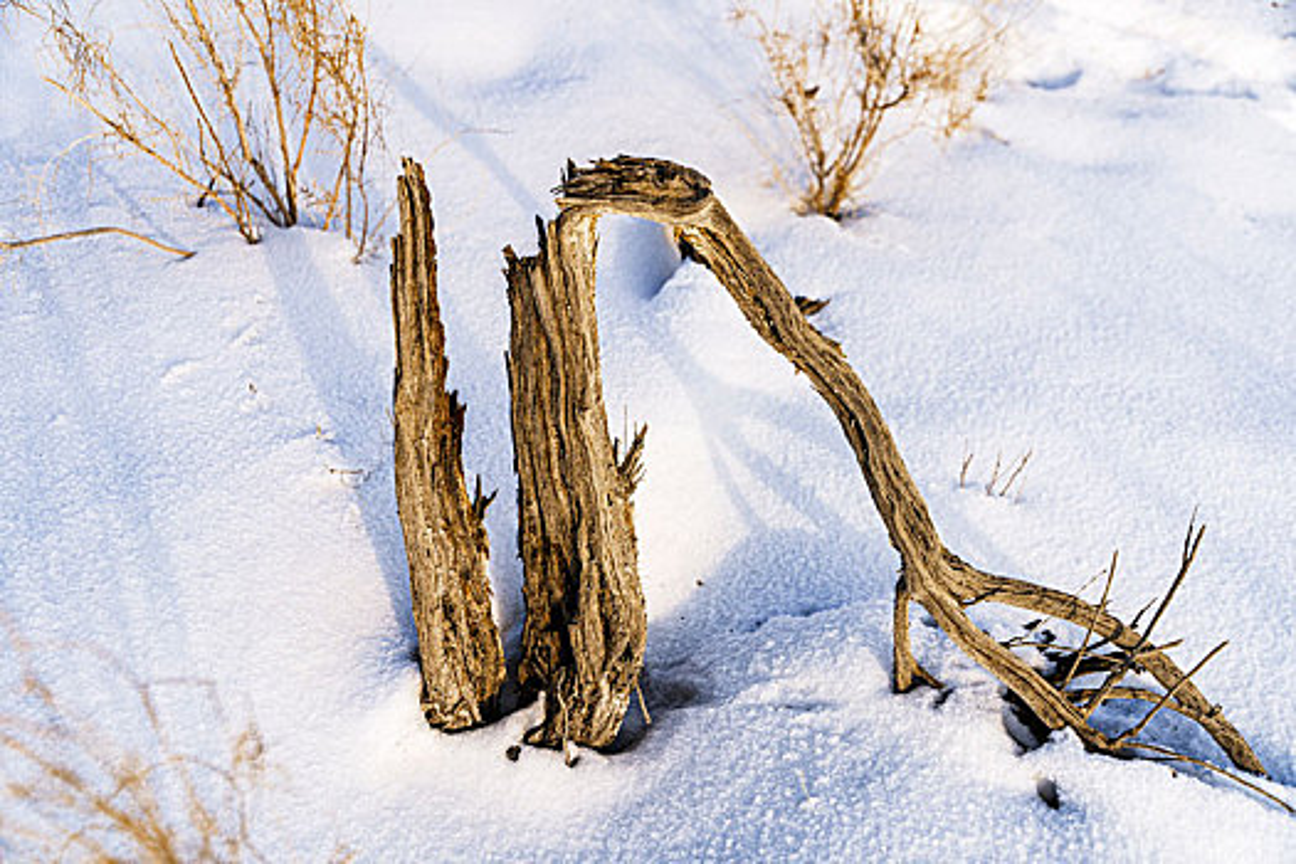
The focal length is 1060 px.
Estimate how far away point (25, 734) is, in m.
0.86
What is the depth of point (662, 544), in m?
1.16
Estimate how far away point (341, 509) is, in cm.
110.2
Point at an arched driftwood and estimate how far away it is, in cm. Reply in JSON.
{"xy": [880, 475], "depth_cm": 89.3}
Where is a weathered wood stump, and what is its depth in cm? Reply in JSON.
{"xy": [435, 485], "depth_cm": 89.8}
